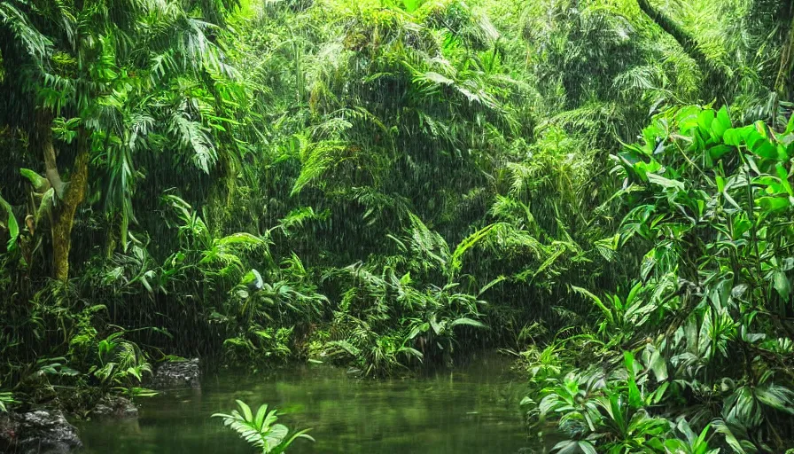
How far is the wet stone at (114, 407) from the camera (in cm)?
656.2
